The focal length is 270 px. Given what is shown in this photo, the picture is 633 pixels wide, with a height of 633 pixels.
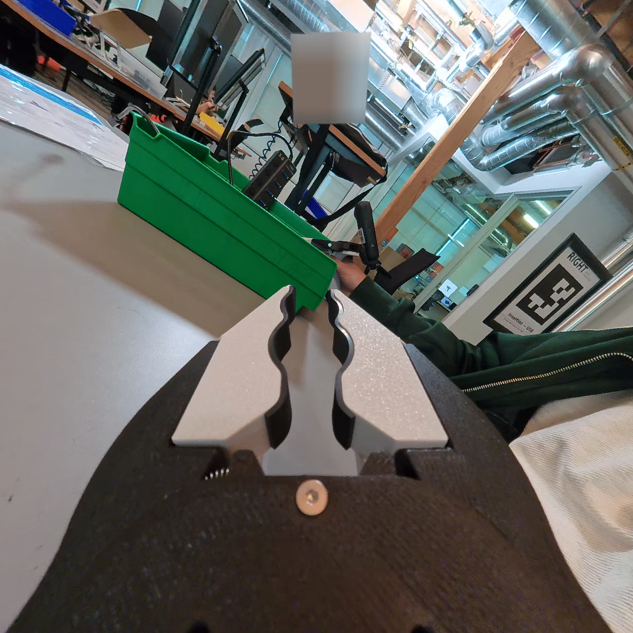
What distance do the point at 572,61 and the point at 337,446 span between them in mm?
2841

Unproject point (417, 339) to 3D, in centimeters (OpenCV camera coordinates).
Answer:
(19.3, 4.3, 50.6)

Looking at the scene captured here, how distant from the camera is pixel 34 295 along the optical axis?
0.168 metres

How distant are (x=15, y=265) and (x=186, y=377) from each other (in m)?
0.195

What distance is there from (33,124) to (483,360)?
0.766 meters

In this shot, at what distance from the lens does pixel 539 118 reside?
224.8cm

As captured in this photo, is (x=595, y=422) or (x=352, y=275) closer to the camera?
(x=595, y=422)

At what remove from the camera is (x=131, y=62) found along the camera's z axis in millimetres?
2126

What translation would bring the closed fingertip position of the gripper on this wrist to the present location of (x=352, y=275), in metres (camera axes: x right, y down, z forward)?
(0.072, -0.066, 0.375)

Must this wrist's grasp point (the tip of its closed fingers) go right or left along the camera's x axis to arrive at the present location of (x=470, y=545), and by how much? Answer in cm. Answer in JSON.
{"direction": "right", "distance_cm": 2.6}

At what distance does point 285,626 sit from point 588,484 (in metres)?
0.301

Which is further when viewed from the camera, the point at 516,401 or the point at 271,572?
the point at 516,401

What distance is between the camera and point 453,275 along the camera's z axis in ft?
13.510

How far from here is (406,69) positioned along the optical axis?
11.975 ft

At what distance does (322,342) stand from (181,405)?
1.044 ft

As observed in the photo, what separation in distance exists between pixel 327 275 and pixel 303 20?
5.898 metres

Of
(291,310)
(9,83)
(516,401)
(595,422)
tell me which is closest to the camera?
(291,310)

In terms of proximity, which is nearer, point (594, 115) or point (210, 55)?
point (210, 55)

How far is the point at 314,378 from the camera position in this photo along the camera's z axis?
297mm

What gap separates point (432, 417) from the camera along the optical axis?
0.227ft

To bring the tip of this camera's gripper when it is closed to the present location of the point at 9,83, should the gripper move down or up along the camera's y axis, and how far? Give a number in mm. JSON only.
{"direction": "up", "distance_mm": 346}

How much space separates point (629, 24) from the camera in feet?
6.922

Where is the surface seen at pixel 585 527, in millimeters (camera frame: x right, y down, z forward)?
(205, 161, 203)

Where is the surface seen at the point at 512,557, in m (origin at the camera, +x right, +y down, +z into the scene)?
(0.032, 0.039, 0.043)

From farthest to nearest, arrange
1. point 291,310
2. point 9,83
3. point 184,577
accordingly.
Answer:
point 9,83 > point 291,310 > point 184,577

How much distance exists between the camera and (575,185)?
2.610 meters

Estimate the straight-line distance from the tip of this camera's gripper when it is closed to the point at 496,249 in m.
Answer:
4.850
